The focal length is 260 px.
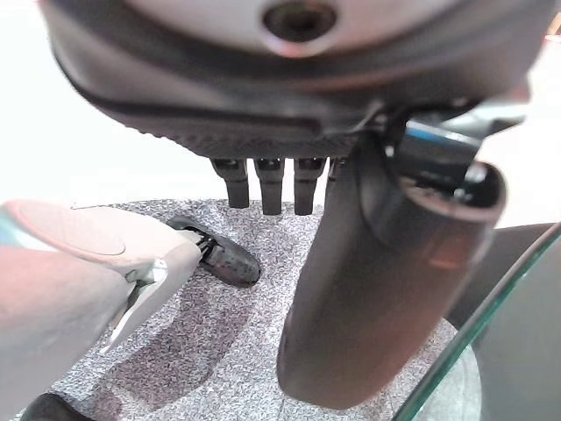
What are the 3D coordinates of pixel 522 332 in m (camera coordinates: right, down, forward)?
(0.171, 0.081, 0.197)

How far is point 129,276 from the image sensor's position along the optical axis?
0.179 metres

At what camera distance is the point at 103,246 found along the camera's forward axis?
6.66 inches

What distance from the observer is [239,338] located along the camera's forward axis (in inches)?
19.39

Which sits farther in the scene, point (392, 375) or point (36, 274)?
point (36, 274)

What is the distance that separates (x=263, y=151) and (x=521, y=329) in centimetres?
23.3

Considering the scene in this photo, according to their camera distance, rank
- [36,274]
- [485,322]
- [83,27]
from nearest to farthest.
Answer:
1. [83,27]
2. [36,274]
3. [485,322]

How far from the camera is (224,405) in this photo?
47.9cm

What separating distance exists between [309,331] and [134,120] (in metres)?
0.069

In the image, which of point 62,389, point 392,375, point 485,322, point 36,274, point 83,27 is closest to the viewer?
point 83,27

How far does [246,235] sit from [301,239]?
0.358 ft

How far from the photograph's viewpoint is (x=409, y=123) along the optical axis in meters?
0.051

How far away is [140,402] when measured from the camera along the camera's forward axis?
453mm

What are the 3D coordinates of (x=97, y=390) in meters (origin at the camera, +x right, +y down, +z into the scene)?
(-0.328, 0.280, 0.442)

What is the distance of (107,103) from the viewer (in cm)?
5.1

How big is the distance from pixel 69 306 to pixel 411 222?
0.156 metres

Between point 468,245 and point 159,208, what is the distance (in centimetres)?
50.8

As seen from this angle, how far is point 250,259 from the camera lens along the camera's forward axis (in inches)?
19.43

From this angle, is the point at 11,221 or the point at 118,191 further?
the point at 118,191

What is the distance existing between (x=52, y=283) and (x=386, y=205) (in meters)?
0.154

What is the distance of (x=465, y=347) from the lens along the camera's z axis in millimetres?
187

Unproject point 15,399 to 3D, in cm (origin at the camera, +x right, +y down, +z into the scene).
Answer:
(-11.7, 7.4, 10.8)

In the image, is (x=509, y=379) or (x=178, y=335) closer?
(x=509, y=379)
